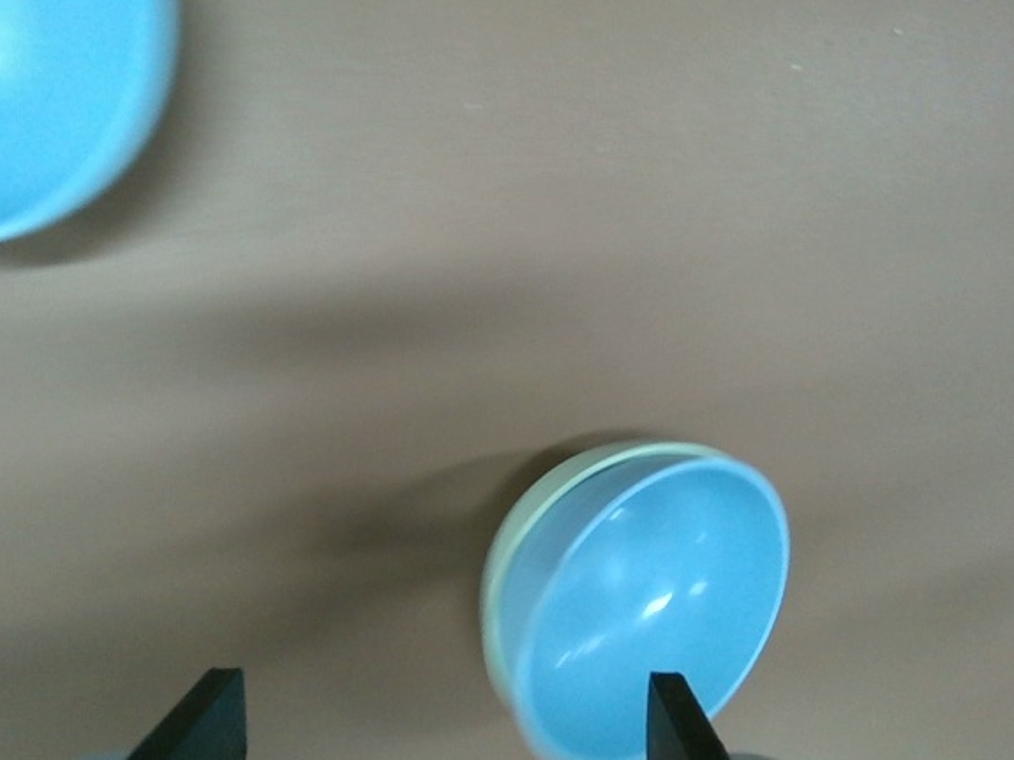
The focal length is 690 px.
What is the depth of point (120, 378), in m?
0.25
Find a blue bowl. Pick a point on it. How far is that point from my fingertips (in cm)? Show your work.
Where the fingertips would meet: at (449, 687), depth ~ 16.4 cm
Blue bowl: at (653, 570), depth ~ 32.1 cm
Ahead = object depth - fingertip depth = 32.1 - 16.4 = 15.7 cm
Right of the fingertips ~ 8.6 cm
Down from the fingertips ~ 0.4 cm
Total distance = sqrt(ahead**2 + right**2 + down**2) = sqrt(15.7**2 + 8.6**2 + 0.4**2) = 17.9 cm
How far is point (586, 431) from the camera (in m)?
0.32
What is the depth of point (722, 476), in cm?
28.5
